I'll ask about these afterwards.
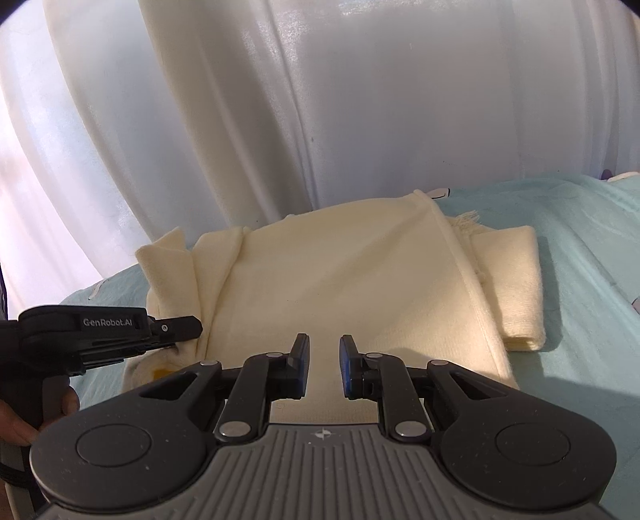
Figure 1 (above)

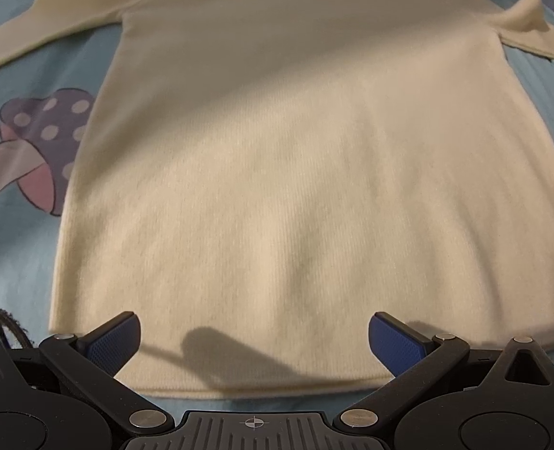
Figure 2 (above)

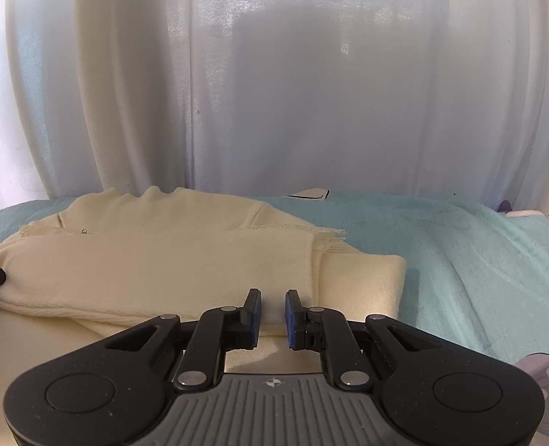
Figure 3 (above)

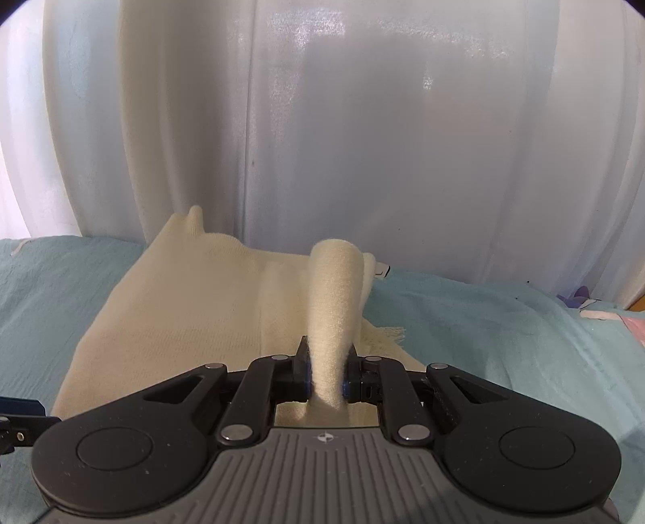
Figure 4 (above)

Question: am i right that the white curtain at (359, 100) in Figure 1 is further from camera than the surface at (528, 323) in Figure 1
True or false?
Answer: true

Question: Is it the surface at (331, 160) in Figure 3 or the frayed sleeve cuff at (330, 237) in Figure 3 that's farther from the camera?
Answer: surface at (331, 160) in Figure 3

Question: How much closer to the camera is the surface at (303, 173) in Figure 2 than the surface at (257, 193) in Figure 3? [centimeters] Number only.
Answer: 20.8

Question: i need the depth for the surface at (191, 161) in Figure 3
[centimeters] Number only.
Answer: 38.8

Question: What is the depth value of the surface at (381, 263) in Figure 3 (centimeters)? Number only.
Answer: 18.5

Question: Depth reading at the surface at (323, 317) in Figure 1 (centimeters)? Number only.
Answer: 21.7

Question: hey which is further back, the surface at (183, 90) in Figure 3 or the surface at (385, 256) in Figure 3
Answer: surface at (183, 90) in Figure 3

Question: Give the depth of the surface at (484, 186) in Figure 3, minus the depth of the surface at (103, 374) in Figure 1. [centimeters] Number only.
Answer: 12.1

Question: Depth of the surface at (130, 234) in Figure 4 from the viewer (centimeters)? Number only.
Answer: 39.1

